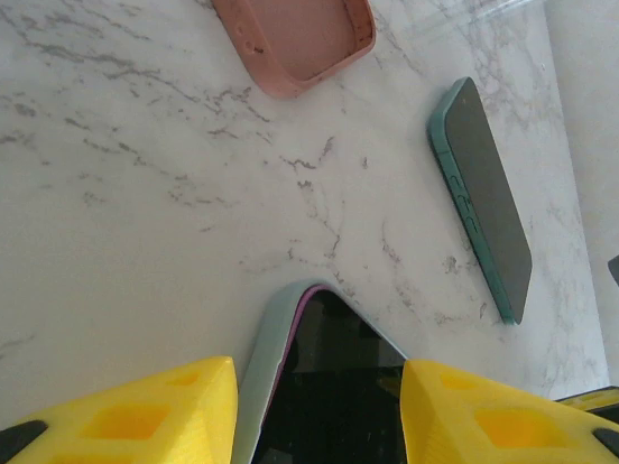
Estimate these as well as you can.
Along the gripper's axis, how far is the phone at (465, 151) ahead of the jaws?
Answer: 16 centimeters
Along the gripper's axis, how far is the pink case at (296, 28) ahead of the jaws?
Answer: 10 centimeters
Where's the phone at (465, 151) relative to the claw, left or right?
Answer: right
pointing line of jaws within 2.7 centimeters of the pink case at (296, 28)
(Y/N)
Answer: N
